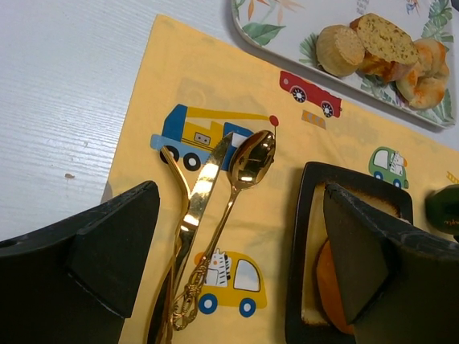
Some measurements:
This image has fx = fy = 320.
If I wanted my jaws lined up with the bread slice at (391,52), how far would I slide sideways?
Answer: 20.0 cm to the right.
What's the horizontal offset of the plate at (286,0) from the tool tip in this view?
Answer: 4.9 cm to the right or so.
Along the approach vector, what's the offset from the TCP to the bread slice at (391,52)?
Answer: Roughly 30.7 cm ahead of the tips.
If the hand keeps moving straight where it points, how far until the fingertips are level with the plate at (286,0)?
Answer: 33.1 cm in the pointing direction.
